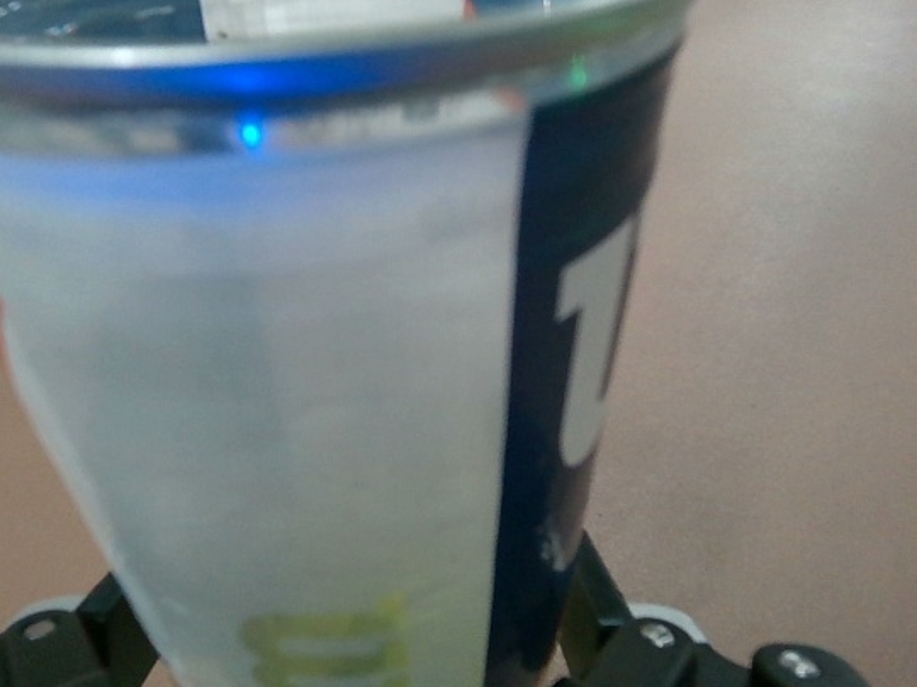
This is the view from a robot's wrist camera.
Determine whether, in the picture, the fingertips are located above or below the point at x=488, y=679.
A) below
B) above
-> B)
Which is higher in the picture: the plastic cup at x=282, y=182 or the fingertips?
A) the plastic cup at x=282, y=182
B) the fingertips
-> A)
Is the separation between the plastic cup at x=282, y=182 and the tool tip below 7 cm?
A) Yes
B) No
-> B)
